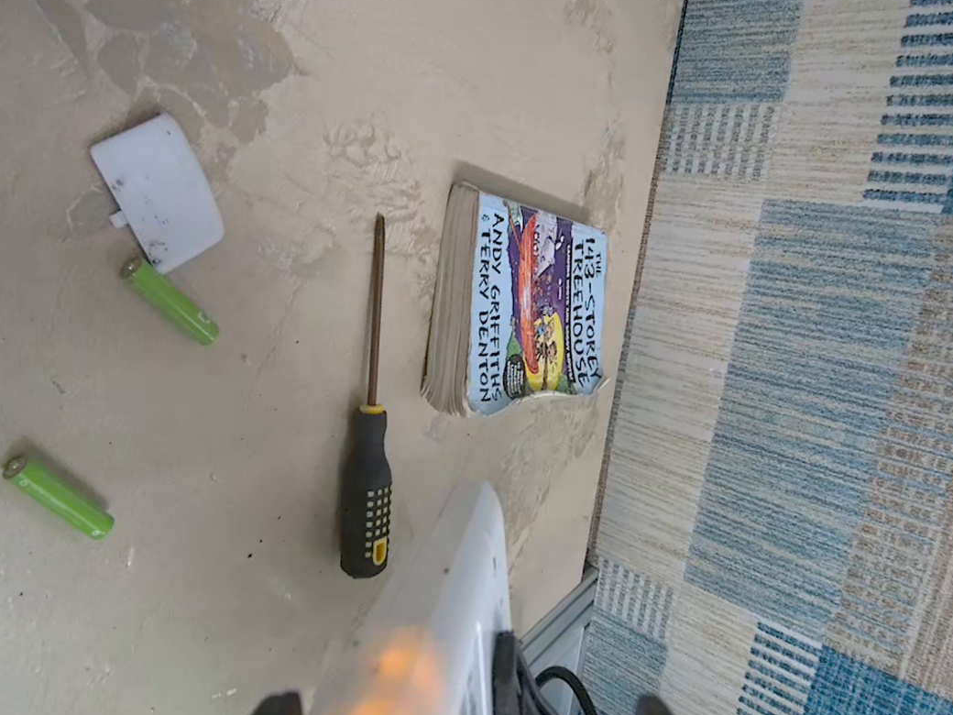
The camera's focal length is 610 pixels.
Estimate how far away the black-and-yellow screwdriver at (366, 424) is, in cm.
32.0
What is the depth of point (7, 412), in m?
0.21
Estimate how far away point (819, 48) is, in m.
0.57
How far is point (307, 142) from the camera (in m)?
0.29
